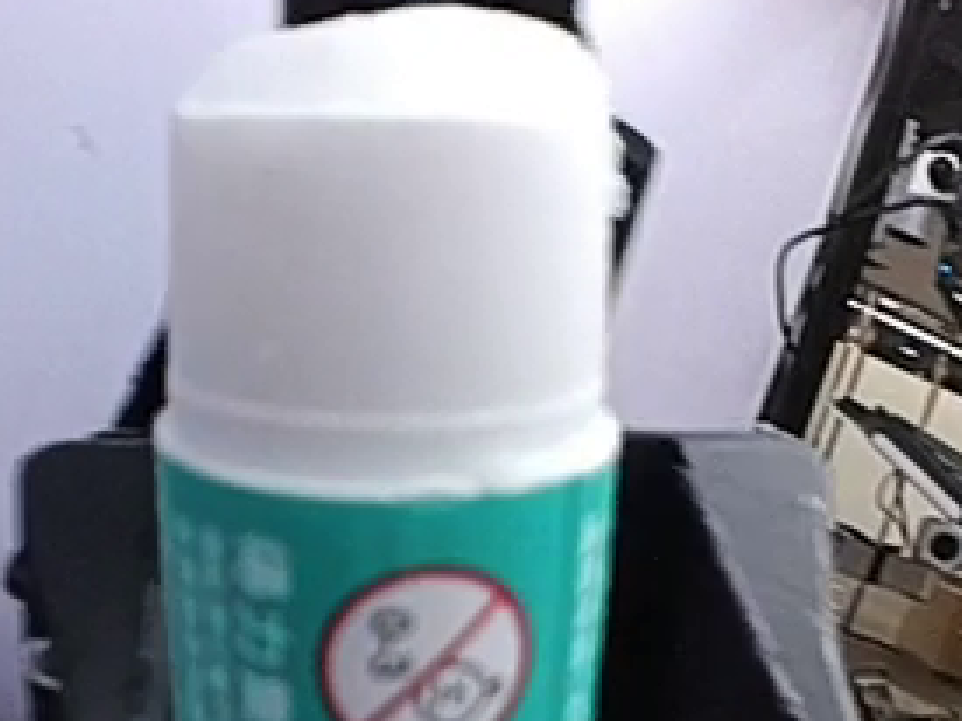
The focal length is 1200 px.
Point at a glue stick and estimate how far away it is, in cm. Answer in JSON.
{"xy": [390, 432], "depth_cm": 5.8}
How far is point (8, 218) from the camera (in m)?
0.779
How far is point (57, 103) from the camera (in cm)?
76.7
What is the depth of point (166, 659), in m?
0.110
